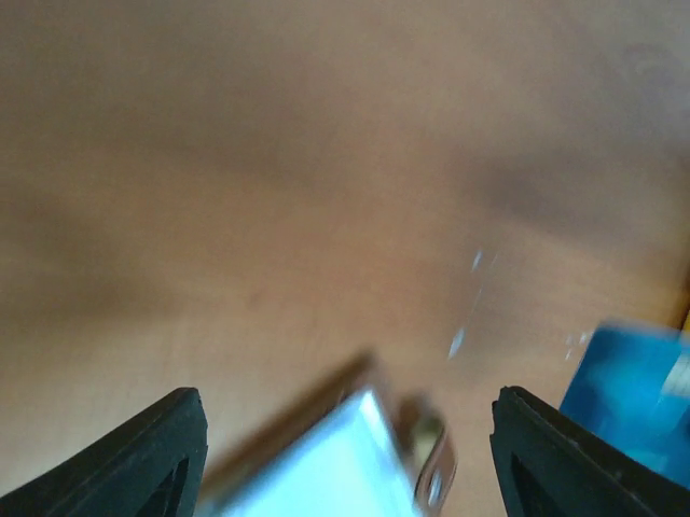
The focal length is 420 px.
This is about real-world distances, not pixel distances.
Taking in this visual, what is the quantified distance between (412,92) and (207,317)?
0.11m

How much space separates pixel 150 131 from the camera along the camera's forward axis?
11.1cm

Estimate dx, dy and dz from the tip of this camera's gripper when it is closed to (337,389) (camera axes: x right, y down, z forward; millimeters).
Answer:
(-3, 13, 61)

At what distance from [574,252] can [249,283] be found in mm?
192

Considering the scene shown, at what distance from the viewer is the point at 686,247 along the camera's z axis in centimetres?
32.7

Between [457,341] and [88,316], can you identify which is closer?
[88,316]

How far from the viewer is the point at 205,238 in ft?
0.40

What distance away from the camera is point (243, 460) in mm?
138

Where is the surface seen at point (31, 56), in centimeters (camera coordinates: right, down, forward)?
(-7.1, -4.7, 9.6)

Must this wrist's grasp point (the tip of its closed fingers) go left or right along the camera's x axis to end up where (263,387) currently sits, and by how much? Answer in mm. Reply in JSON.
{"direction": "left", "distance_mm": 27}

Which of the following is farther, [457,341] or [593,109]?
[593,109]

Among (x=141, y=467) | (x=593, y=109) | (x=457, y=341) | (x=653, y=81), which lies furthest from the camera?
(x=653, y=81)

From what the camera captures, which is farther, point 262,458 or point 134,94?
point 262,458

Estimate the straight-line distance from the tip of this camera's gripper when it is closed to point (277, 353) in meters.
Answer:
0.05

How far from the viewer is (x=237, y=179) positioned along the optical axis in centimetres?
12.6

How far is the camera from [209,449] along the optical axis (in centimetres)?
13.1

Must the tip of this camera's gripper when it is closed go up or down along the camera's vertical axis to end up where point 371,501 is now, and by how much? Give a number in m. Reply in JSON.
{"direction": "down", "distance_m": 0.055}

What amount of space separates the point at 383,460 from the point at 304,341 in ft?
0.18

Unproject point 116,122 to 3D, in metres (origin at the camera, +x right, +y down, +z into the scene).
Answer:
(-0.057, -0.035, 0.107)

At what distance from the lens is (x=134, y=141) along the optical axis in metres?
0.11

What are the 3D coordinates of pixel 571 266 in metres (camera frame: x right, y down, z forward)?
(0.130, 0.004, 0.237)

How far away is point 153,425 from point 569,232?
0.23 meters

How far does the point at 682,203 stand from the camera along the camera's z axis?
312 millimetres

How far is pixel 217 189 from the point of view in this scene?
123 millimetres

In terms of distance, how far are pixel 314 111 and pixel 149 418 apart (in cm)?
10.2

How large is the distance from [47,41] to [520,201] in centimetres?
18.9

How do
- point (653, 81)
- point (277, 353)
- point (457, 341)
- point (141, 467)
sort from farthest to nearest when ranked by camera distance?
point (653, 81) > point (457, 341) > point (277, 353) > point (141, 467)
